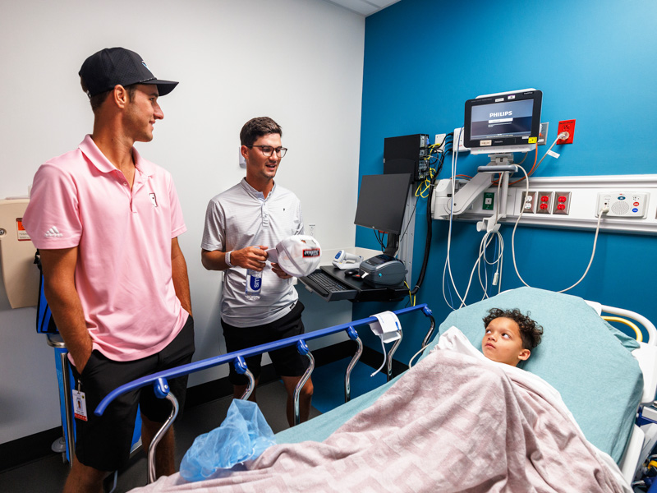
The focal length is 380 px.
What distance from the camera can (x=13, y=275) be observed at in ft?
5.72

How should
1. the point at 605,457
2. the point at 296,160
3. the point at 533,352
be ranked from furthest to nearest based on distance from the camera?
the point at 296,160 → the point at 533,352 → the point at 605,457

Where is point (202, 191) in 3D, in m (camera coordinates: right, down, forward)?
(-0.81, -0.36, 2.44)

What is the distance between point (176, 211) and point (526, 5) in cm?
218

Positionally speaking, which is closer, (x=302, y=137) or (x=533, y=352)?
(x=533, y=352)

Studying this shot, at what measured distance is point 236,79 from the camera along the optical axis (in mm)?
2494

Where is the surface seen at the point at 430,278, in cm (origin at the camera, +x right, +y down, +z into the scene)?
(74, 23, 272)

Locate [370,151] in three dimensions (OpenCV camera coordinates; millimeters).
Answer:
(352, -790, 3148)

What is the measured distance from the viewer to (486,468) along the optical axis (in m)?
1.00

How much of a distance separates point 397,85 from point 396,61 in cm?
19

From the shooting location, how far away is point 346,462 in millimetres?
1002

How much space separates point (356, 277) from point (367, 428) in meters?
1.33

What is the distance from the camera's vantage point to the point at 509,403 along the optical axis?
1.10 metres

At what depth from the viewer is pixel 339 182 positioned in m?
3.17

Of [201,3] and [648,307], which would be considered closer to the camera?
[648,307]

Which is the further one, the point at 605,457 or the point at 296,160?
the point at 296,160

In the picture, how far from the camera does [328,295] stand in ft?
7.02

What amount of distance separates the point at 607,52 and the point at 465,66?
0.79 meters

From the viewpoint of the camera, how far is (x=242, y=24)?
2.47m

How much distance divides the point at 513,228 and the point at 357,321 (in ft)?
4.22

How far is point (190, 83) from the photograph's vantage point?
230cm

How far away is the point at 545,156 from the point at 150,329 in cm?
211

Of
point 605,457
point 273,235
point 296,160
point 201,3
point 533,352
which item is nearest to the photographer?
point 605,457
